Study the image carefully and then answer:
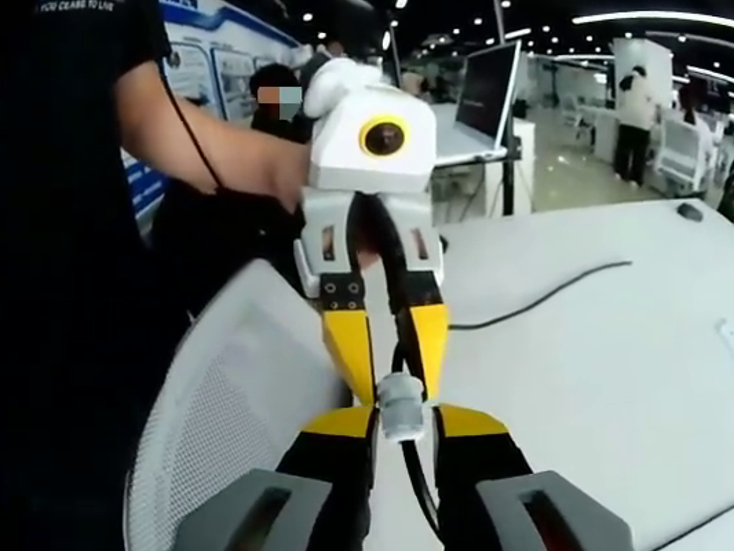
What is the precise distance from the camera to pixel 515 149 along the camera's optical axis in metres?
0.593

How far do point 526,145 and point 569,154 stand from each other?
7.673ft

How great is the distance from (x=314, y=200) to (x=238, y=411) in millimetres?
207

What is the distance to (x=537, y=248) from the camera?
469mm

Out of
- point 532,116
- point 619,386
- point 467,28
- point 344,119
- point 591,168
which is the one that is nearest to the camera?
point 344,119

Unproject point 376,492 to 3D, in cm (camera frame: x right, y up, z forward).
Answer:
(0.4, -20.7, 22.2)

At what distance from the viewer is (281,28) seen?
263.4 cm

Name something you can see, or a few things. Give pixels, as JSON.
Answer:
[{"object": "thin black cable", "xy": [417, 481]}]

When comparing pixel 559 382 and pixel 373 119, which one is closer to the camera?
pixel 373 119

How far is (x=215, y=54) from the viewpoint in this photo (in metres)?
1.626

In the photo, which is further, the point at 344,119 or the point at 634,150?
the point at 634,150

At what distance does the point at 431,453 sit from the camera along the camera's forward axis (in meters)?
0.245

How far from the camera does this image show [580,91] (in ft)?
10.521

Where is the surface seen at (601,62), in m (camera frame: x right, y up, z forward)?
(3.912, 3.673, 2.708)

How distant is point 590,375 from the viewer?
254 millimetres

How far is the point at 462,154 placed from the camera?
0.513 meters

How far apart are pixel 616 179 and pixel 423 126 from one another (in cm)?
363.1

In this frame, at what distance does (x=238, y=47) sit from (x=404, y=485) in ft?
10.387
